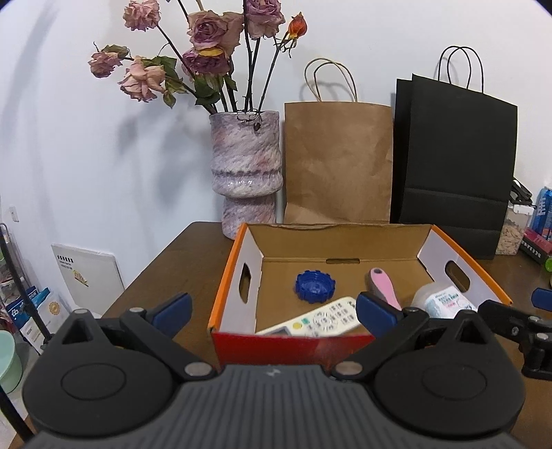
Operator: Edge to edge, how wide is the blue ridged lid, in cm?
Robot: 5.4 centimetres.
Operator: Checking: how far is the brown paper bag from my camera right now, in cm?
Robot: 44.2 centimetres.
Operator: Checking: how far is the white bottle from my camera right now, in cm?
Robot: 25.7 centimetres.
